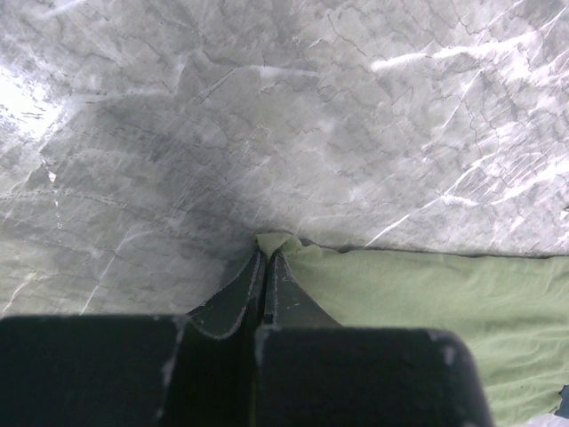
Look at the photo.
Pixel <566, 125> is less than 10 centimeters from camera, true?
No.

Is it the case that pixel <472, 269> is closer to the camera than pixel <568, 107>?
No.

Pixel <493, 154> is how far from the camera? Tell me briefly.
Pixel <493, 154> has a depth from the camera of 17.8 centimeters.

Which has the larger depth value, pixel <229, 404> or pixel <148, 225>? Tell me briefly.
Comparing pixel <148, 225> and pixel <229, 404>, the more distant object is pixel <148, 225>.

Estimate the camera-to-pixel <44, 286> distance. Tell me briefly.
Seen from the camera, pixel <44, 286> lies at a depth of 12.2 centimeters.

